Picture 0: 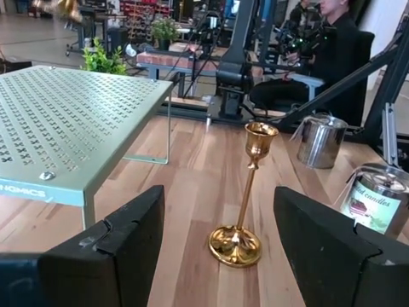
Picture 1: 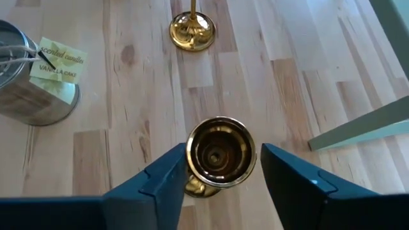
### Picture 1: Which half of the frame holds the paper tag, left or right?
left

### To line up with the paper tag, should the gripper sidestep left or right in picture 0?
right

